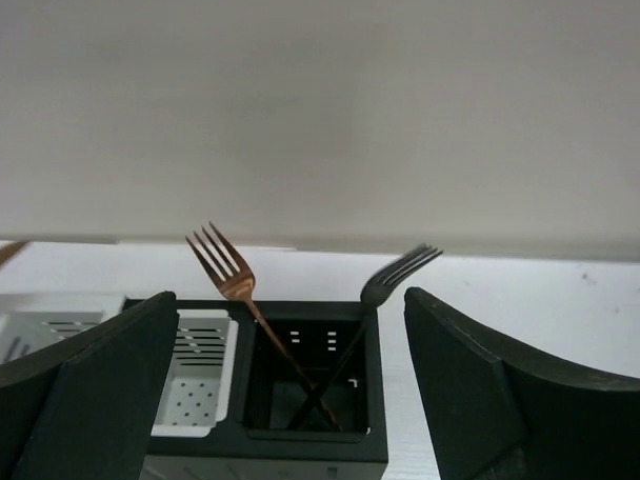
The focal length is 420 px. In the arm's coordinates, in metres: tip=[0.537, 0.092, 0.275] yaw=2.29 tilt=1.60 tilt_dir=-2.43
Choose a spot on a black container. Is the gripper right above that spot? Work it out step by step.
Black container: pixel (247, 452)
Where the gripper would land: (314, 477)
Gap right in the image ≈ -0.035 m
Gap up in the image ≈ -0.014 m (as if seen from straight overhead; perspective puts the point's pixel above the landing spot)
Image right, in the arm's axes = (cos(yaw), sin(yaw)) = (cos(2.29), sin(2.29)) = (-0.659, 0.752)
Image up, in the arm's axes = (-sin(yaw), cos(yaw)) = (-0.752, -0.659)
Move = gap right × image right + gap up × image up = -0.035 × (-0.659, 0.752) + (-0.014) × (-0.752, -0.659) = (0.034, -0.017) m
Target = tip + move = (0.537, 0.092) + (0.034, -0.017) = (0.571, 0.075) m
Distance to move = √(0.034² + (-0.017)²) = 0.038 m
Lined up (within 0.02 m)? 0.038 ≥ 0.02, so no
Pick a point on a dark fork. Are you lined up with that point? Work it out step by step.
Dark fork: pixel (391, 276)
Where the gripper would land: (314, 477)
Gap right in the image ≈ 0.058 m
Gap up in the image ≈ 0.081 m
Image right, in the arm's axes = (cos(yaw), sin(yaw)) = (cos(2.29), sin(2.29)) = (-0.659, 0.752)
Image up, in the arm's axes = (-sin(yaw), cos(yaw)) = (-0.752, -0.659)
Move = gap right × image right + gap up × image up = 0.058 × (-0.659, 0.752) + 0.081 × (-0.752, -0.659) = (-0.099, -0.010) m
Target = tip + move = (0.537, 0.092) + (-0.099, -0.010) = (0.438, 0.082) m
Distance to move = √((-0.099)² + (-0.010)²) = 0.100 m
Lined up (within 0.02 m)? 0.100 ≥ 0.02, so no
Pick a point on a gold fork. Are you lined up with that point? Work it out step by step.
Gold fork: pixel (236, 283)
Where the gripper would land: (314, 477)
Gap right in the image ≈ -0.046 m
Gap up in the image ≈ 0.087 m
Image right, in the arm's axes = (cos(yaw), sin(yaw)) = (cos(2.29), sin(2.29)) = (-0.659, 0.752)
Image up, in the arm's axes = (-sin(yaw), cos(yaw)) = (-0.752, -0.659)
Move = gap right × image right + gap up × image up = -0.046 × (-0.659, 0.752) + 0.087 × (-0.752, -0.659) = (-0.035, -0.092) m
Target = tip + move = (0.537, 0.092) + (-0.035, -0.092) = (0.502, 0.000) m
Distance to move = √((-0.035)² + (-0.092)²) = 0.098 m
Lined up (within 0.02 m)? 0.098 ≥ 0.02, so no
